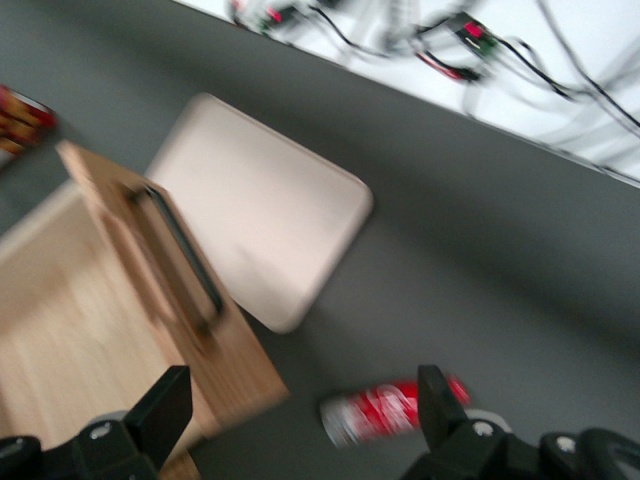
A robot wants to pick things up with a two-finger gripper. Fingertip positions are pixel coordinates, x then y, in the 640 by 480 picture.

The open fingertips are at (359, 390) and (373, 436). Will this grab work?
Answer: Yes

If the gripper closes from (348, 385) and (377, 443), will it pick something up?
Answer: Yes

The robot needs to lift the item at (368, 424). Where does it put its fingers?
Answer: [[359, 387], [376, 439]]

